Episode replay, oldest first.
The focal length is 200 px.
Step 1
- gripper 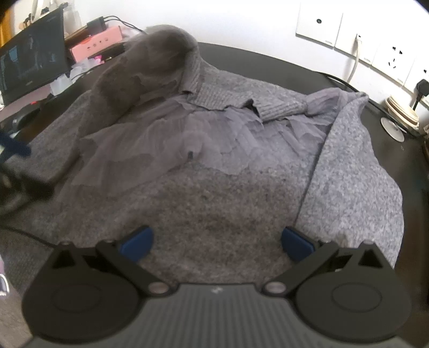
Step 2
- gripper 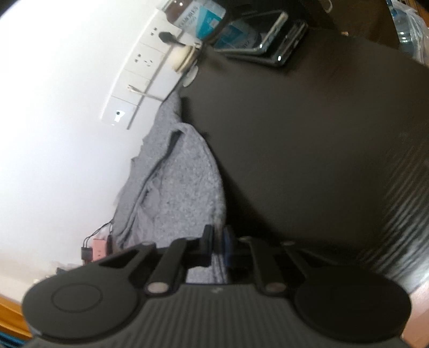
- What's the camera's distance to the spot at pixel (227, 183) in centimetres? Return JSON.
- {"value_cm": 19.2}
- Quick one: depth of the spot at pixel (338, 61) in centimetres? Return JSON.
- {"value_cm": 11.7}
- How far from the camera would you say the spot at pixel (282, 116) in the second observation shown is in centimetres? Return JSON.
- {"value_cm": 15.8}
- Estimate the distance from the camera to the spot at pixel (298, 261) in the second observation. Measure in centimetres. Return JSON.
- {"value_cm": 6.8}
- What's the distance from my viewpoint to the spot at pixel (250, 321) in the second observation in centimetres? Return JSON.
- {"value_cm": 4.0}
